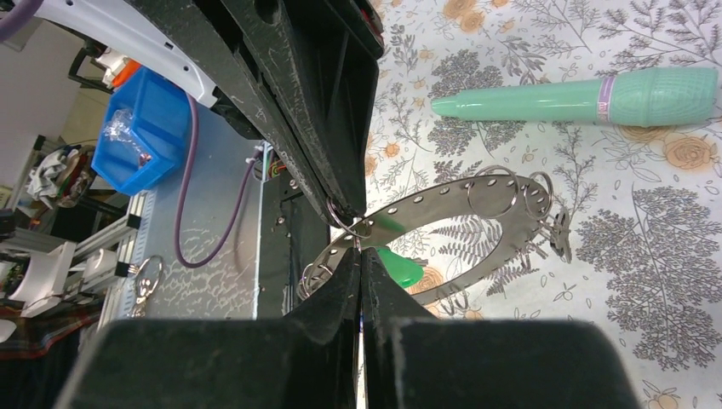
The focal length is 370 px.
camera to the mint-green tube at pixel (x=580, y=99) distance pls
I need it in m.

approximately 0.309 m

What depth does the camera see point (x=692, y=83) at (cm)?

approximately 25.8 cm

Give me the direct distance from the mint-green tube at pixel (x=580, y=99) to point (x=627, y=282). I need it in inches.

approximately 6.0 in

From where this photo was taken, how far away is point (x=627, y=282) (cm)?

approximately 27.4 cm

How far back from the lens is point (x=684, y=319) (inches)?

approximately 9.8 in

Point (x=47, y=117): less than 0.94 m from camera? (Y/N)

N

